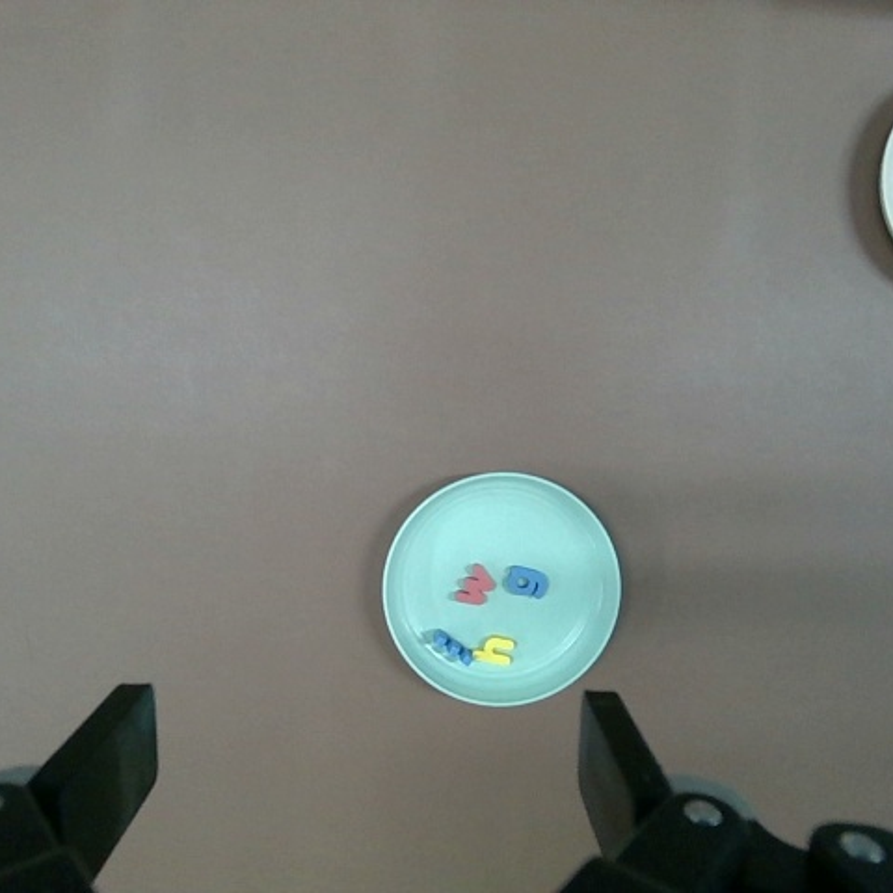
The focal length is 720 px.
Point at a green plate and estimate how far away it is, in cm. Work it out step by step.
Position in the image: (503, 519)
Opposite edges: (384, 589), (620, 589)
Span in the image = 620 - 384 = 236 px
Real span ≈ 19.8 cm
Depth = focal length · real span / span in the image = 720 · 19.8 / 236 = 60.4 cm
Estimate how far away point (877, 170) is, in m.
0.609
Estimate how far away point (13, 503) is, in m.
0.615
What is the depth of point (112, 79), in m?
0.593
